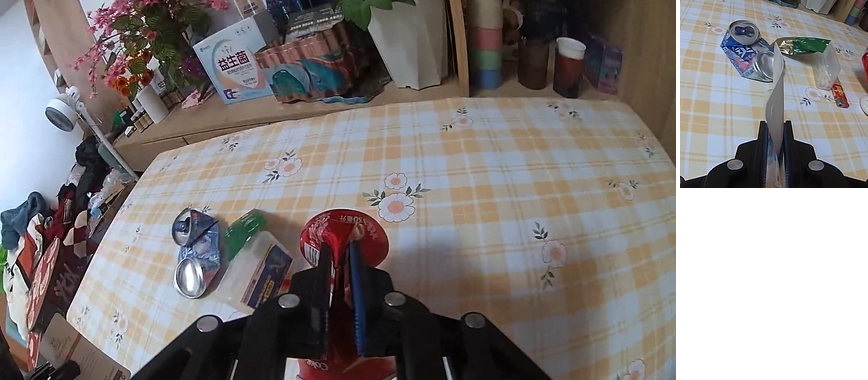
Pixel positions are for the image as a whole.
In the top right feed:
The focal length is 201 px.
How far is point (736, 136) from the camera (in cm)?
22.6
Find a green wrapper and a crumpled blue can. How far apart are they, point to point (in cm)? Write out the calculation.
Green wrapper: at (805, 46), depth ≈ 35.6 cm
Crumpled blue can: at (746, 53), depth ≈ 33.2 cm
Difference in the image plane ≈ 10.3 cm
Depth difference = 35.6 - 33.2 = 2.4 cm
Straight-line distance = √(difference in the image plane² + depth difference²) = √(10.3² + 2.4²) = 10.6 cm
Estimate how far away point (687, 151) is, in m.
0.190
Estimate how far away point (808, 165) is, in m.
0.070
